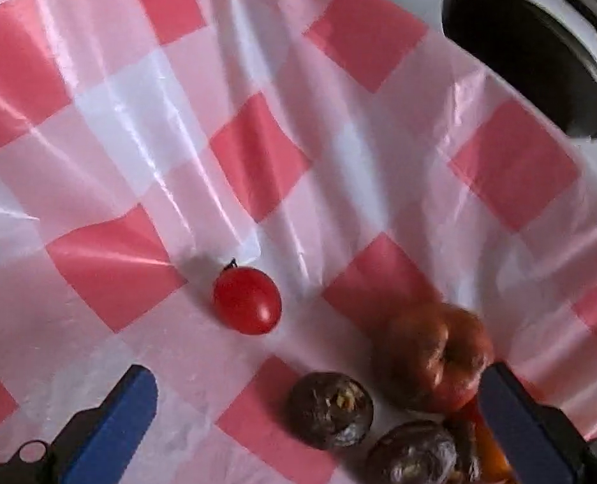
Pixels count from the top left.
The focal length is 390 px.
Comparing the desk at pixel (x=34, y=107) and the pan at pixel (x=524, y=55), the more distant object is the pan.
The distance from the camera to pixel (x=256, y=368) is 18.2cm.
The distance from the camera to the apple at pixel (x=439, y=352) is 18.0cm.
From where the picture was taken, pixel (x=231, y=47) is about 20.7cm away.
Seen from the camera, the cherry tomato at pixel (x=246, y=300) lies at a depth of 18.3cm.
From where the picture was taken, pixel (x=262, y=90) is about 21.5cm away.
A straight line from the cherry tomato at pixel (x=246, y=300) to the pan at pixel (x=524, y=55) would be 40.2cm long.
Pixel (x=509, y=88) lies at roughly 17.5cm from the camera.
